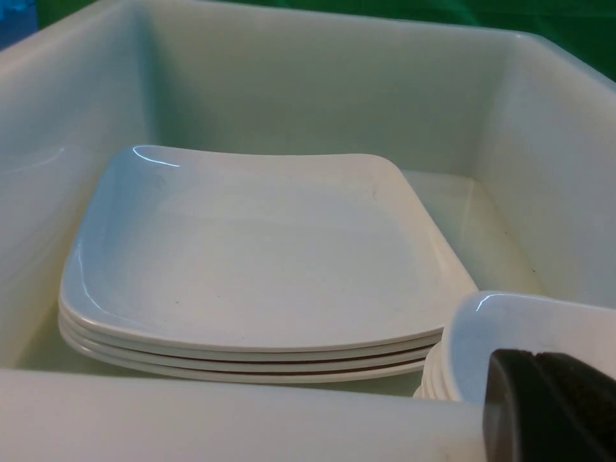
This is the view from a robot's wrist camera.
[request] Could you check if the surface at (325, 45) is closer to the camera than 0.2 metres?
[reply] No
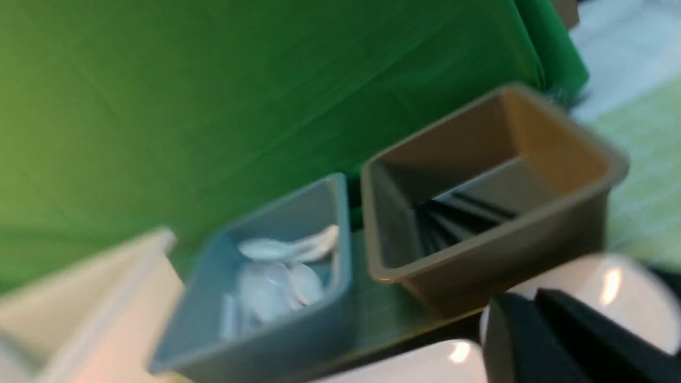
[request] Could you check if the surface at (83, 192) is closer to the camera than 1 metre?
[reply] Yes
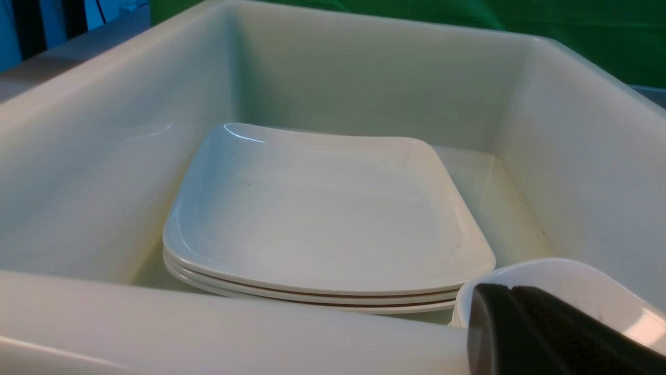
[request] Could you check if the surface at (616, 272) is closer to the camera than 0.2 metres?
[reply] No
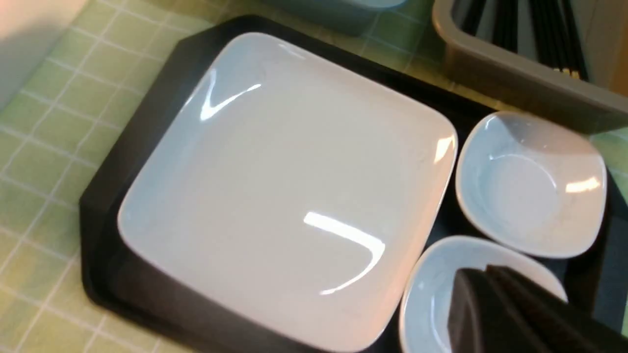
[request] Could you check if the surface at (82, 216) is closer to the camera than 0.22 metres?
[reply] No
